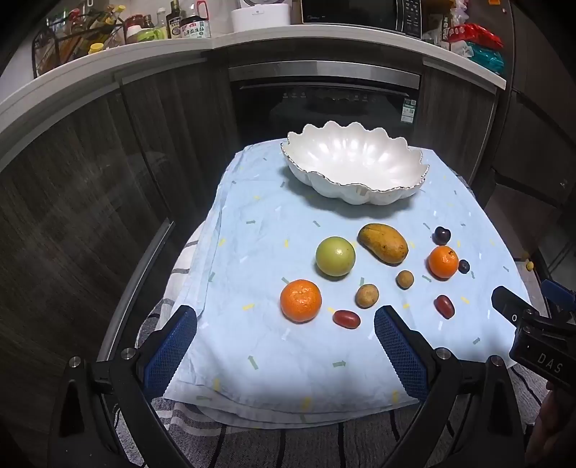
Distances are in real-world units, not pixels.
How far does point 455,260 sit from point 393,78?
0.552 m

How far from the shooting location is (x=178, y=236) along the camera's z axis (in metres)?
0.497

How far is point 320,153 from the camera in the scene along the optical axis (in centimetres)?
45.7

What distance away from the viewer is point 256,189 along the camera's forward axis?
401 mm

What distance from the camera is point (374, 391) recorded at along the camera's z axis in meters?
0.175

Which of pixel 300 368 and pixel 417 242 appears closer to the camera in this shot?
pixel 300 368

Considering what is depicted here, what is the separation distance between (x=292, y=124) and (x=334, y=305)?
599 mm

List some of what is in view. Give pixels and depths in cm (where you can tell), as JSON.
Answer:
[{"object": "white scalloped bowl", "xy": [354, 163], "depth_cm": 44.9}, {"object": "green apple", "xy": [335, 256], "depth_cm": 24.7}, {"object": "microwave", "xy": [360, 14]}, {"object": "mango", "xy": [382, 242], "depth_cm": 26.9}, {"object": "oven", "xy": [324, 100], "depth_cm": 55.9}, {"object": "cloth", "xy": [274, 359], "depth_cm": 20.8}]

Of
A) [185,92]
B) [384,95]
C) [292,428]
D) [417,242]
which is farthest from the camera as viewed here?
[384,95]

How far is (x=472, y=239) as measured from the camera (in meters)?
0.288

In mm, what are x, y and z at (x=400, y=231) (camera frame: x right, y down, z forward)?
(183, -21, 317)

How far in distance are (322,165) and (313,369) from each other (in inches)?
15.13

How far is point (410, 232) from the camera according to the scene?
1.032 ft

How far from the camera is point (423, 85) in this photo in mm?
438

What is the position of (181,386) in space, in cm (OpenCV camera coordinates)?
(-10.0, 13.7, 16.5)

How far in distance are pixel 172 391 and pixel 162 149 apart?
17.32 inches

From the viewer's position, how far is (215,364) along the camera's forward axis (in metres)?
0.203
